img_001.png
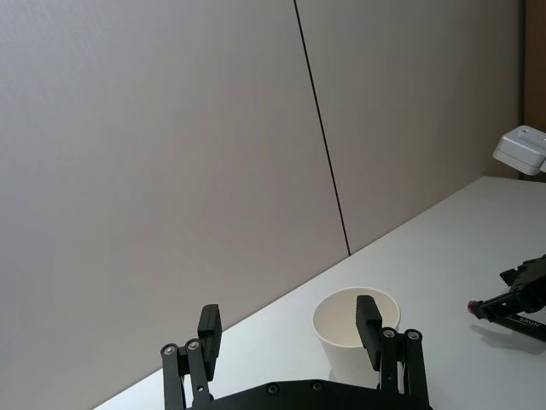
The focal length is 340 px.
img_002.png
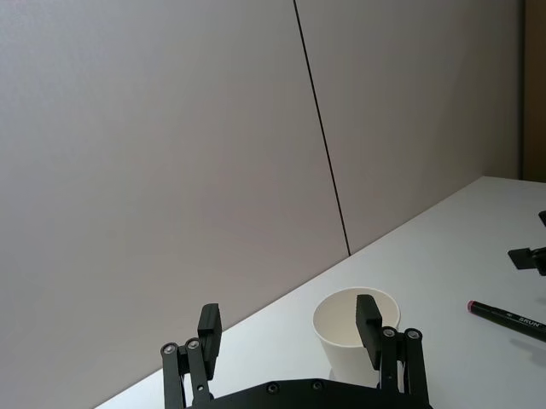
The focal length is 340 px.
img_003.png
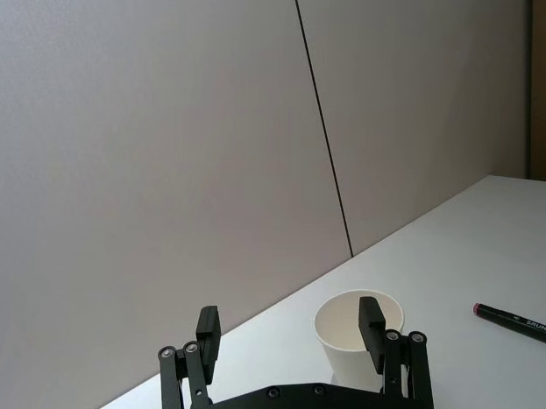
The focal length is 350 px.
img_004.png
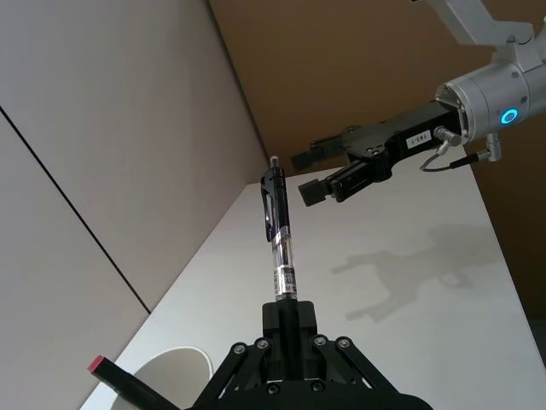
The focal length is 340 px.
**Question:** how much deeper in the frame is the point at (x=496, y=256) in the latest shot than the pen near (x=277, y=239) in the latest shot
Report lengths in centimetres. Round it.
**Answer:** The gap is 24 cm.

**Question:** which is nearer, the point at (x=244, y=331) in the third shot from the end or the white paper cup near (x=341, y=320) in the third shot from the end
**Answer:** Looks like the white paper cup near (x=341, y=320) in the third shot from the end.

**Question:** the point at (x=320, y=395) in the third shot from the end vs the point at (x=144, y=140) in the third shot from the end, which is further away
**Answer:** The point at (x=144, y=140) in the third shot from the end is the farther one.

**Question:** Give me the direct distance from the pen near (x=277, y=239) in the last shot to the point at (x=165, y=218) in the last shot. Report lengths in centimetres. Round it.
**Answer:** It comes to 47 cm.

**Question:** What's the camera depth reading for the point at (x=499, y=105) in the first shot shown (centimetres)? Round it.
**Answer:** The camera is 78 cm from the point at (x=499, y=105) in the first shot shown.

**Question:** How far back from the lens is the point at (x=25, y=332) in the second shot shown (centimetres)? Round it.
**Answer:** Roughly 40 cm from the viewpoint.

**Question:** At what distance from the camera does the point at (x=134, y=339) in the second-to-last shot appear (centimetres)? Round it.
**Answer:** Estimated at 48 cm.

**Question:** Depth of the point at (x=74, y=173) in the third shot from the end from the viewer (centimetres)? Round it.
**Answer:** Depth: 40 cm.

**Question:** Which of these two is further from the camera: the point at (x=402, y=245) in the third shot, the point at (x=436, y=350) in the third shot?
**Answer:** The point at (x=402, y=245) in the third shot sits farther back.

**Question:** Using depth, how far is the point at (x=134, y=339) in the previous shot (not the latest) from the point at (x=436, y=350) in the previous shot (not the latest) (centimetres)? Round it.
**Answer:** Roughly 39 cm.

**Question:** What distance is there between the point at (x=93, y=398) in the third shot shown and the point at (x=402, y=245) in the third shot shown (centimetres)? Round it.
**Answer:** The distance is about 54 cm.

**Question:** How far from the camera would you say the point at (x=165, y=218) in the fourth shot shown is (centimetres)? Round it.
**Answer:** 61 cm, roughly.

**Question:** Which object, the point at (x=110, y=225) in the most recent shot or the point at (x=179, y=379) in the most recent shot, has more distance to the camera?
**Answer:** My answer is the point at (x=110, y=225) in the most recent shot.

